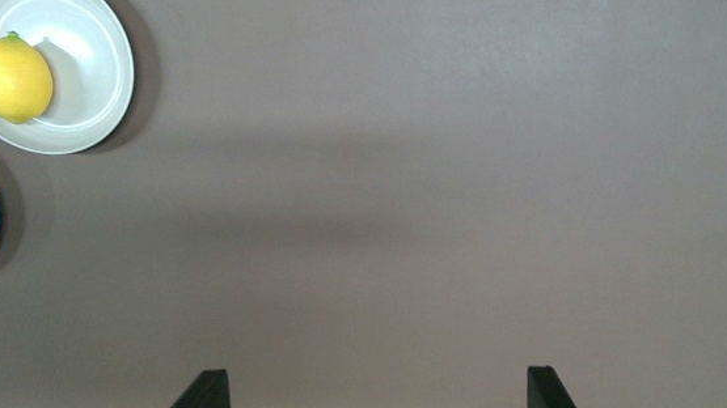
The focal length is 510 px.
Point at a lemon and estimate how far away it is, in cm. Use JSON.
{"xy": [18, 79], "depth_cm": 50.3}
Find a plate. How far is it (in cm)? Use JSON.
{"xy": [94, 66], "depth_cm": 55.0}
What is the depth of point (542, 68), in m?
0.55
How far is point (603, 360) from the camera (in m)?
0.61
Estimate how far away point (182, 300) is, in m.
0.61
